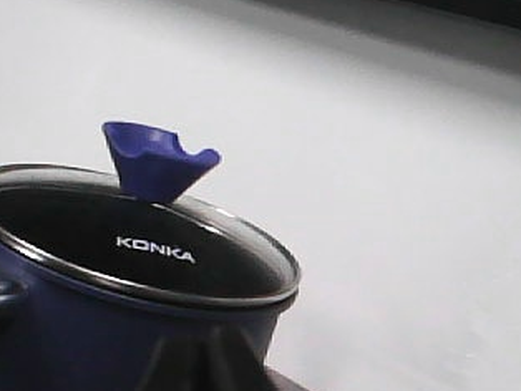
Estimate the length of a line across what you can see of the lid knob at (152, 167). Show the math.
Physical size ≈ 3.7 cm
Edge pixels: (141, 201), (165, 131)
Apparent size = √((165 − 141)² + (201 − 131)²) = 74 px
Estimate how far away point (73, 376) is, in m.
0.32
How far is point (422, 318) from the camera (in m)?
0.60
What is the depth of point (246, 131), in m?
0.68
